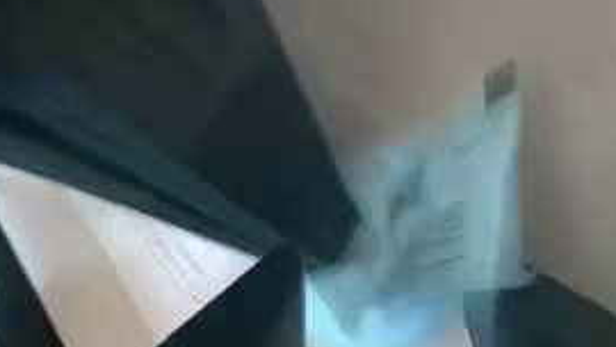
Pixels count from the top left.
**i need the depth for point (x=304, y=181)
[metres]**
0.115m

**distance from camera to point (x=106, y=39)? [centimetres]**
9.2cm

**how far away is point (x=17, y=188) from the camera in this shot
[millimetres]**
197mm

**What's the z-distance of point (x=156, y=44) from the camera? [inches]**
3.8in

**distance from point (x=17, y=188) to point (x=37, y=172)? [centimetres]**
10.4cm

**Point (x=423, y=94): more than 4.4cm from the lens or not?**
Yes

